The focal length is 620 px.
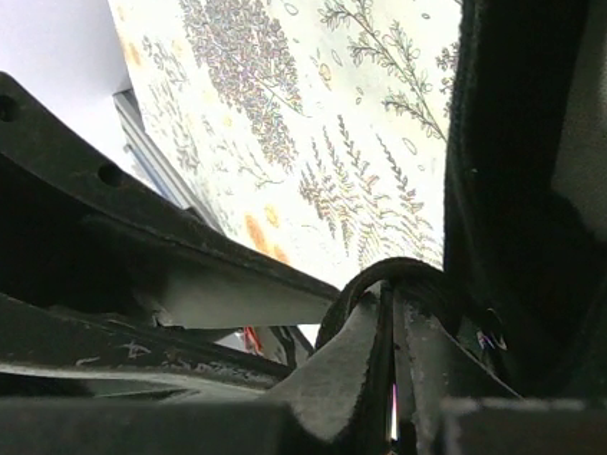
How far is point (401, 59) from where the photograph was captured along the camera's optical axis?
8.41 inches

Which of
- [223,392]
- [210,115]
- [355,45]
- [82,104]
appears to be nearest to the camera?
[223,392]

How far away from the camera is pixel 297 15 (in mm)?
267

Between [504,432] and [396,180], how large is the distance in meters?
0.224

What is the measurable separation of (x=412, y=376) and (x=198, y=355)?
0.308ft

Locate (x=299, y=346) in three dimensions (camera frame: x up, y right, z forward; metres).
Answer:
(-0.078, -0.001, 0.413)

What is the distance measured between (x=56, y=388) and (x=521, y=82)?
5.72 inches

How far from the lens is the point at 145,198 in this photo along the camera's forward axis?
0.638 feet

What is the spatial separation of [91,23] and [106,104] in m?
0.100

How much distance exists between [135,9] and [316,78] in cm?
28.1

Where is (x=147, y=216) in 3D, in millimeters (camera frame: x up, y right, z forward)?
(4, -45, 191)

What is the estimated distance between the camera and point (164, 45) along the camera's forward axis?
1.549ft

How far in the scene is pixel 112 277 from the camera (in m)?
0.209

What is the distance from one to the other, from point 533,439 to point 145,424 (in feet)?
0.069

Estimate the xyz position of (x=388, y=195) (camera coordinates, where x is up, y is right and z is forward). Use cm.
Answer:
(1.3, 3.7, 26.3)

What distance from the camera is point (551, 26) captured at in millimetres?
117

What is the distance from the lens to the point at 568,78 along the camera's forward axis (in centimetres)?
12.1

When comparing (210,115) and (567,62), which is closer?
(567,62)

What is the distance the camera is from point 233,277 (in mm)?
193

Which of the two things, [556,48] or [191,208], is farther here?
[191,208]

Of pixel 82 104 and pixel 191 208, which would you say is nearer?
pixel 191 208

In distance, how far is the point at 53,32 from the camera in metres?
0.675

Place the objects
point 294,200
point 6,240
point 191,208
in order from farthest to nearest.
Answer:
1. point 191,208
2. point 294,200
3. point 6,240
